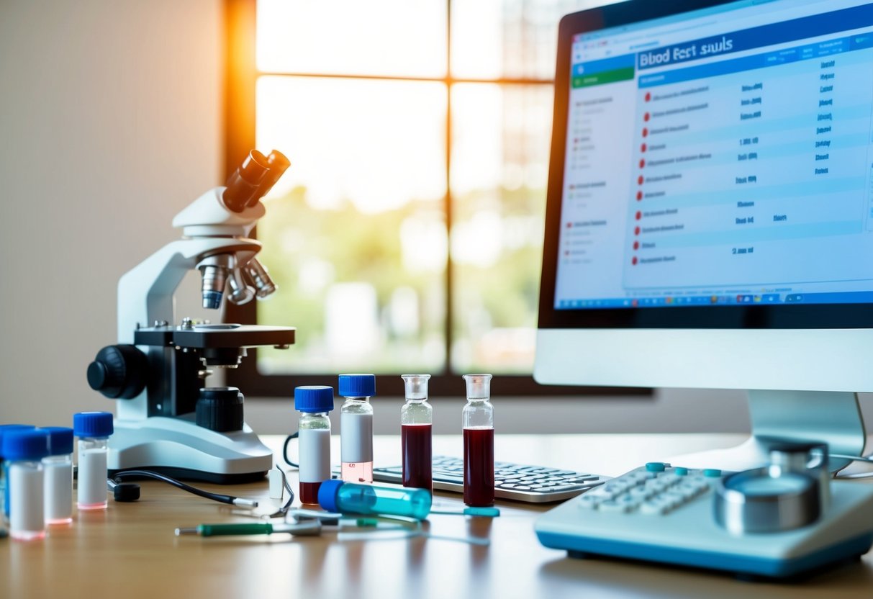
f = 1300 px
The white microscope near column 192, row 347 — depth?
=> ~1325 millimetres
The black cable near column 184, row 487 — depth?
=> ~1179 millimetres
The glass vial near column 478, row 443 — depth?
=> ~1088 millimetres
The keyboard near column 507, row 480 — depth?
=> ~1164 millimetres
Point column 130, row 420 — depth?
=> ~1351 millimetres
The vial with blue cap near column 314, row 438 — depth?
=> ~1119 millimetres
